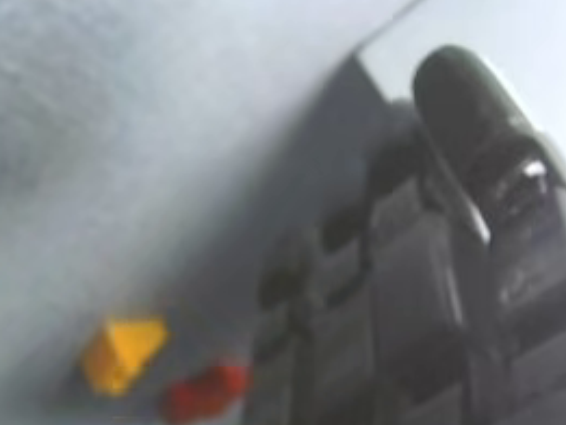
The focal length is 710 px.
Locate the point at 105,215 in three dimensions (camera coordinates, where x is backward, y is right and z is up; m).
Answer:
(-0.267, -0.065, -0.002)

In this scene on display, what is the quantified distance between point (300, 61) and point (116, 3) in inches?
2.76

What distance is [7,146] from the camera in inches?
8.65

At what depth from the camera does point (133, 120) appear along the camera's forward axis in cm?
23.6

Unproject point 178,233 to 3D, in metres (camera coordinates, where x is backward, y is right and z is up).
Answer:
(-0.298, -0.043, -0.009)

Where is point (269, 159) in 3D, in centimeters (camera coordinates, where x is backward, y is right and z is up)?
(-28.7, -0.5, 2.0)

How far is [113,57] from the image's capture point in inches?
8.40

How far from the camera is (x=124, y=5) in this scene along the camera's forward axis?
20.1cm

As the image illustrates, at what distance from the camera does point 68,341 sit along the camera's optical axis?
1.077ft

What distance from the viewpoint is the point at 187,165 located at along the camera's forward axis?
0.265 m

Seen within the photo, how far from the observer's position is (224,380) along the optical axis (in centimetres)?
43.9

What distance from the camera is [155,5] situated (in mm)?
206

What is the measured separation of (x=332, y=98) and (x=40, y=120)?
0.106m

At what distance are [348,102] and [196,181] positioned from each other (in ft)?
0.209

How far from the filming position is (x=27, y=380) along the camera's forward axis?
33.9 centimetres
